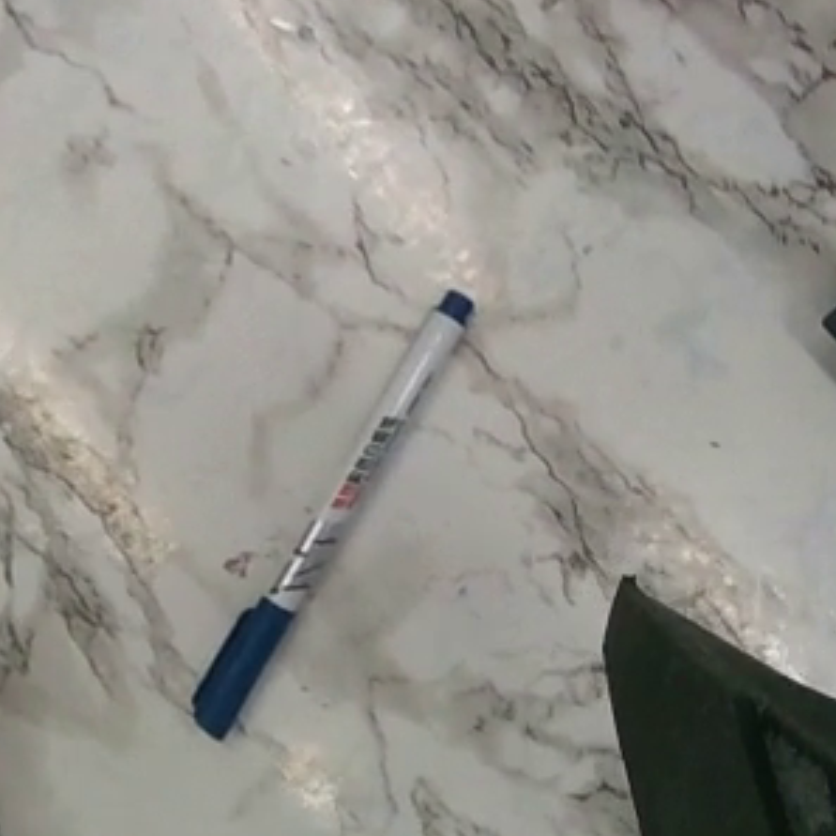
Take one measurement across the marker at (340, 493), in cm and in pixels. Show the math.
True span ≈ 14.0 cm
Opposite edges: (202, 727), (460, 294)
Apparent span = sqrt((460 - 202)^2 + (727 - 294)^2) = 504 px
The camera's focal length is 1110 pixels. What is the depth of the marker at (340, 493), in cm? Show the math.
Depth = focal length * true span / apparent span = 1110 * 14.0 / 504 = 30.8 cm
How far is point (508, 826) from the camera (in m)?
0.307
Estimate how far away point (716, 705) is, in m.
0.108
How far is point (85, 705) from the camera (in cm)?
32.4
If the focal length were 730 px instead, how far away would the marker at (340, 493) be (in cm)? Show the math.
Depth = focal length * true span / apparent span = 730 * 14.0 / 504 = 20.3 cm
